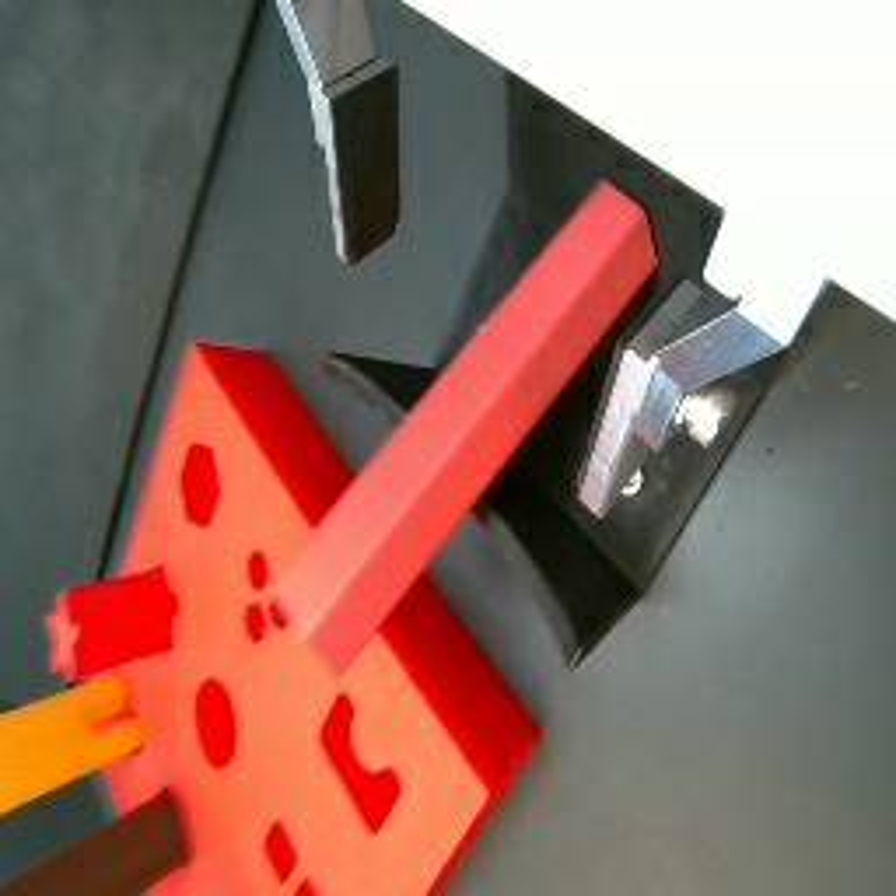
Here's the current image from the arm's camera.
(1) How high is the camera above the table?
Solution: 223 mm
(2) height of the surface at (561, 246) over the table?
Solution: 46 mm
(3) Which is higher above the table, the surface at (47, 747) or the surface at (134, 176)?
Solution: the surface at (47, 747)
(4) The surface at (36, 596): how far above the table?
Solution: 34 mm
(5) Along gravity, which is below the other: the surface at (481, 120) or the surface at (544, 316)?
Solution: the surface at (481, 120)
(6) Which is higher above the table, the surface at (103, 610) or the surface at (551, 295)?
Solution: the surface at (103, 610)
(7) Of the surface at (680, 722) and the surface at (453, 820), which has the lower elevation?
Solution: the surface at (680, 722)
